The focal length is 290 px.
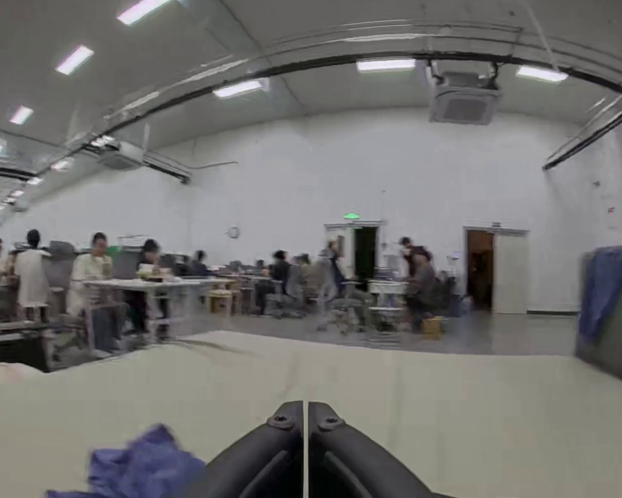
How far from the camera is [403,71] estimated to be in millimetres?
5664

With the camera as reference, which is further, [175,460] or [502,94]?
[502,94]

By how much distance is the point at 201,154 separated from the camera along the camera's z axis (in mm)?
8970

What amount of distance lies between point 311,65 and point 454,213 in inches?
190.48

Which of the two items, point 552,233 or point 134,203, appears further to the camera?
point 134,203

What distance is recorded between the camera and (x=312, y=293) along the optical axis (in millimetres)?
5355

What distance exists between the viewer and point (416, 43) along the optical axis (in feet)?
14.394

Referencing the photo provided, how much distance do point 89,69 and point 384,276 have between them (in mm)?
7374

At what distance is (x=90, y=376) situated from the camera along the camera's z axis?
0.721 m

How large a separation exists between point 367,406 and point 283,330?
3747mm

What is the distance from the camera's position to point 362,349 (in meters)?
1.298

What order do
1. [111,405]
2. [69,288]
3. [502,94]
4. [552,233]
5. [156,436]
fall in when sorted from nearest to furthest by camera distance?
[156,436] → [111,405] → [69,288] → [502,94] → [552,233]

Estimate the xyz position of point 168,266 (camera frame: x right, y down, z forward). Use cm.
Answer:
(-142.7, 14.5, 272.7)

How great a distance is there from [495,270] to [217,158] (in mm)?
8451

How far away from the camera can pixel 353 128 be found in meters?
7.530

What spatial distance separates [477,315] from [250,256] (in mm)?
6045

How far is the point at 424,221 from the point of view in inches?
268.05

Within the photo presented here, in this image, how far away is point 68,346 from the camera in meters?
2.055

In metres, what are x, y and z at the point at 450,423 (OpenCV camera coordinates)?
(0.342, 0.408, 0.569)

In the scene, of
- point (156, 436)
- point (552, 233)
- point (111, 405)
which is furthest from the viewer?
point (552, 233)

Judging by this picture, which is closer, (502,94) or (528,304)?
(502,94)

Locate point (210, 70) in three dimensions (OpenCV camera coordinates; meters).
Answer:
(-1.982, -3.672, 5.100)

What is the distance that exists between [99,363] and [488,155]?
8.184 m
